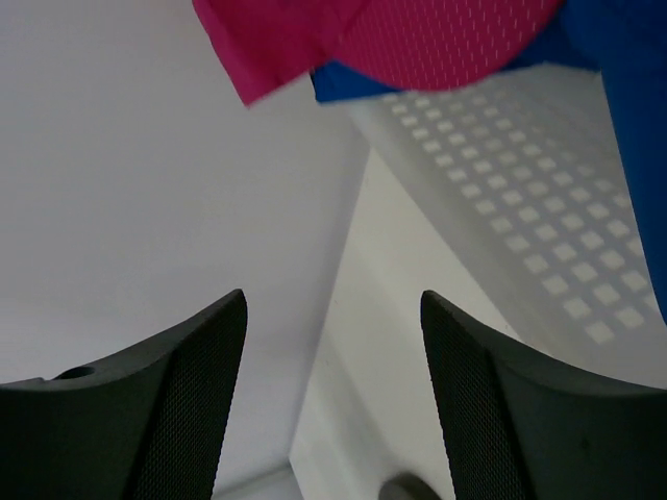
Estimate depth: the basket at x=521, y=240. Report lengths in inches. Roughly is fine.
6 inches.
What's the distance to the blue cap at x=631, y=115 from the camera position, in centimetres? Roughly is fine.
11 centimetres.
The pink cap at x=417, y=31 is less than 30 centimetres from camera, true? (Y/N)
Y.
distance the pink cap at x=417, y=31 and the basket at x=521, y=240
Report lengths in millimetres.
90 millimetres.
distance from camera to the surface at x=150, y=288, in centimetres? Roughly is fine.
42 centimetres.
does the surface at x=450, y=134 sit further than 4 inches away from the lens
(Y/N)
Y.
